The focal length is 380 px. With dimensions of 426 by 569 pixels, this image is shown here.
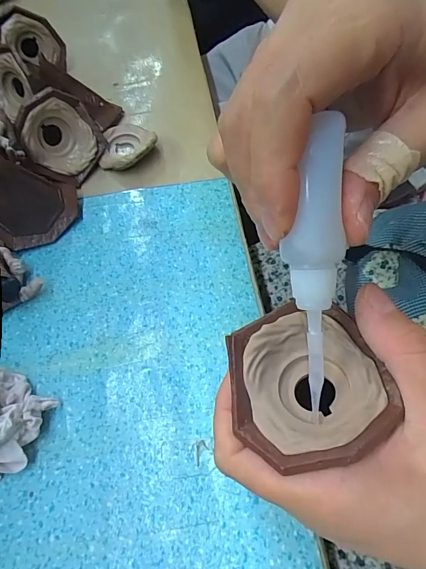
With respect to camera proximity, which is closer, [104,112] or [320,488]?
[320,488]

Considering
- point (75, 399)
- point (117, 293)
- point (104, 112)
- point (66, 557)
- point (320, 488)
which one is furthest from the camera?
point (104, 112)

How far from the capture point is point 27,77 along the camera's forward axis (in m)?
0.310

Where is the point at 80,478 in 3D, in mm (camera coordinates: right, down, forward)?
(-73, 106, 209)

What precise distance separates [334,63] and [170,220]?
0.642 feet

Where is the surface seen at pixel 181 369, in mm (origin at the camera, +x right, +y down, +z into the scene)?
(-20, 52, 234)

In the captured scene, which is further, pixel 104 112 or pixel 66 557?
pixel 104 112

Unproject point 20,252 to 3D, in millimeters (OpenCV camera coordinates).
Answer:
(-140, -24, 277)

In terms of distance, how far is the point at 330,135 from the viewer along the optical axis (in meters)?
0.117

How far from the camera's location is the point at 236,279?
26.3cm

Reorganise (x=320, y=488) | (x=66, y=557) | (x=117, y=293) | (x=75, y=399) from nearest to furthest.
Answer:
1. (x=320, y=488)
2. (x=66, y=557)
3. (x=75, y=399)
4. (x=117, y=293)

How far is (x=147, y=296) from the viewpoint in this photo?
258 mm

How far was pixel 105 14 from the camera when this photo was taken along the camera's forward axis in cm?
42.7

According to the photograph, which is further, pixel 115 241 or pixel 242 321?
pixel 115 241

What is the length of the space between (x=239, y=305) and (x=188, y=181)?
0.387ft

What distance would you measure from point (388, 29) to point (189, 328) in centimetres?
18.3

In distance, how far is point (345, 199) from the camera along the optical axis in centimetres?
12.5

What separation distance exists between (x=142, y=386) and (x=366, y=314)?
0.463 feet

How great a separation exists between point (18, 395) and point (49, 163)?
176 mm

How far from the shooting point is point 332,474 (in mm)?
131

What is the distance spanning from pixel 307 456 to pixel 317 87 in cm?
11.9

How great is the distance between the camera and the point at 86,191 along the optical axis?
0.996ft

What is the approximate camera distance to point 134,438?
21.7cm
